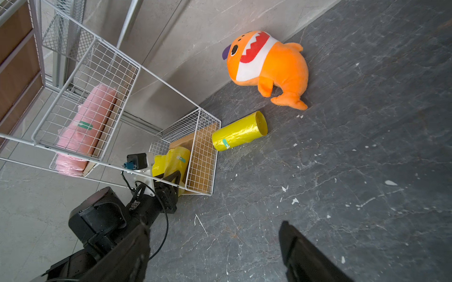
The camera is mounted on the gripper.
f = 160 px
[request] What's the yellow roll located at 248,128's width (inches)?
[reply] 1.9in
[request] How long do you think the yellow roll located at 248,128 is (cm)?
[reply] 13.2cm
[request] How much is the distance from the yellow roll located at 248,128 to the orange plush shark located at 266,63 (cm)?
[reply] 12.7cm
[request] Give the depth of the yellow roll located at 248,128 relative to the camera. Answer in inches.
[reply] 12.7in
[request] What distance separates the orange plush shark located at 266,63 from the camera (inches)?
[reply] 12.4in
